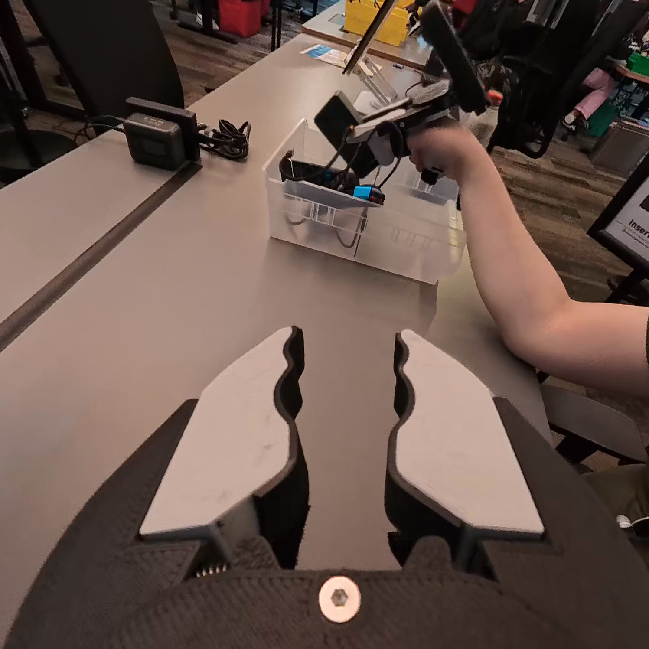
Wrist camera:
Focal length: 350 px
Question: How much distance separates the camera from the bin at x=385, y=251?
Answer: 520 mm

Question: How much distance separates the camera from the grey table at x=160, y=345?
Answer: 386 mm

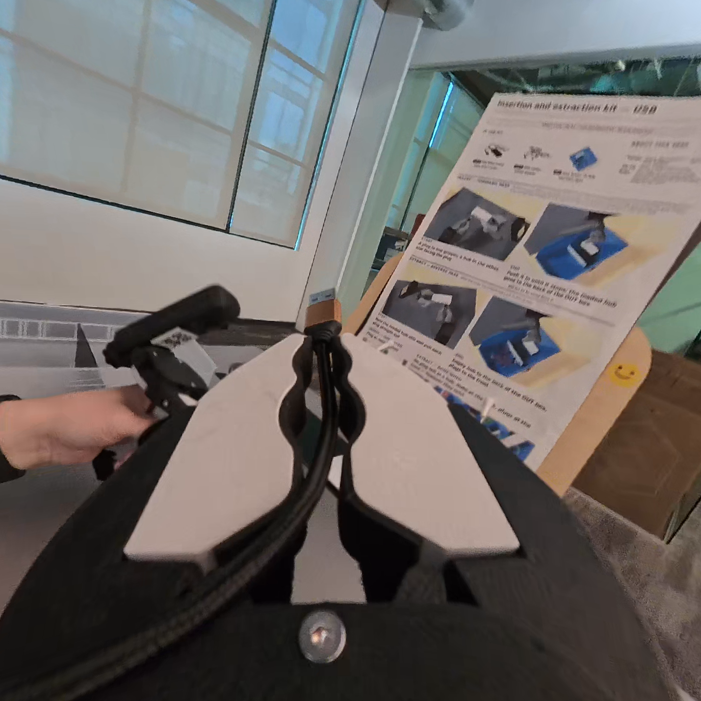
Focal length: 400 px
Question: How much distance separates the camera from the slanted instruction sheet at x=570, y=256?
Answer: 438 mm

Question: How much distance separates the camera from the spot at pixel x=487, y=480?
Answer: 77 mm

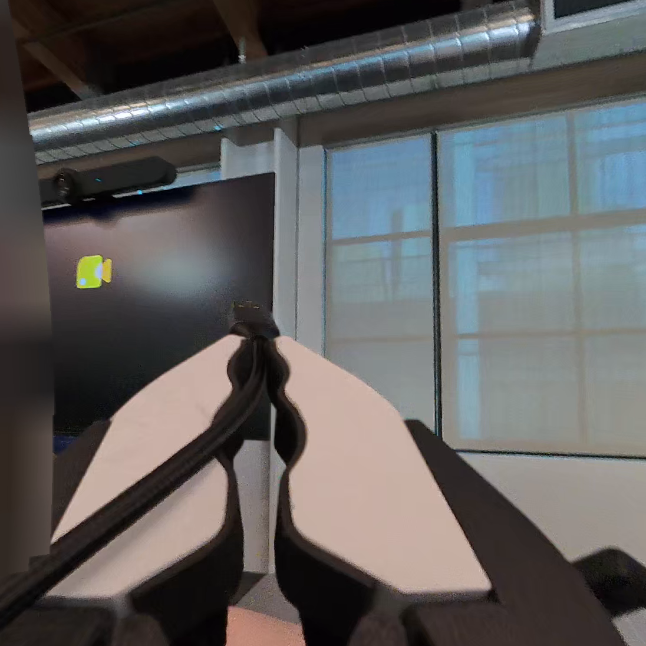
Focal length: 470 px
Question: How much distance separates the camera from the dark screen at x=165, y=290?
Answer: 1764 mm

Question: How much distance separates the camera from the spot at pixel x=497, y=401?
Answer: 2937 mm

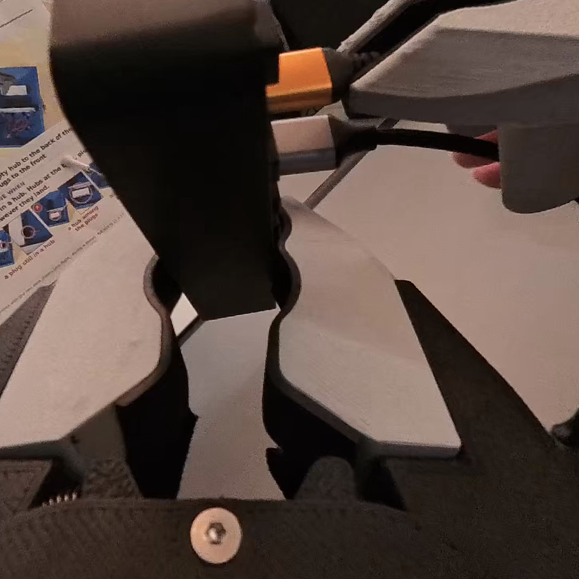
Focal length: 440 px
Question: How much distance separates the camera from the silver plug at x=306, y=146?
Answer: 105 mm

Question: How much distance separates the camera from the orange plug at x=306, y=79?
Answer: 91 mm

